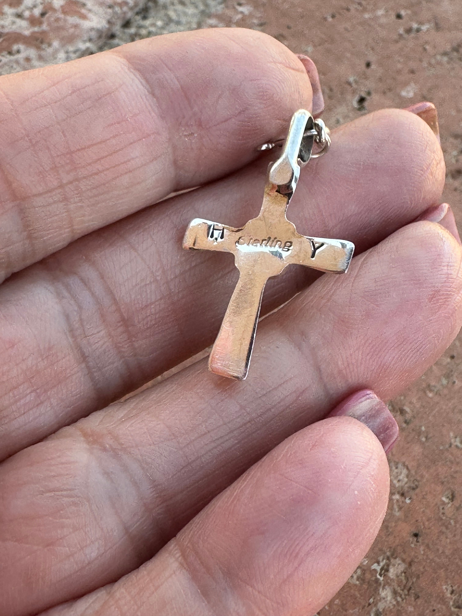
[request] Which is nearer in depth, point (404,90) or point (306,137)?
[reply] Point (306,137).
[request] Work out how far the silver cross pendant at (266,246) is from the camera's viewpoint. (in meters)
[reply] 0.115 meters.
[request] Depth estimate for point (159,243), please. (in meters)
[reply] 0.119 meters.
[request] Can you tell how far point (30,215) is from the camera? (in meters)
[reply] 0.114 meters.
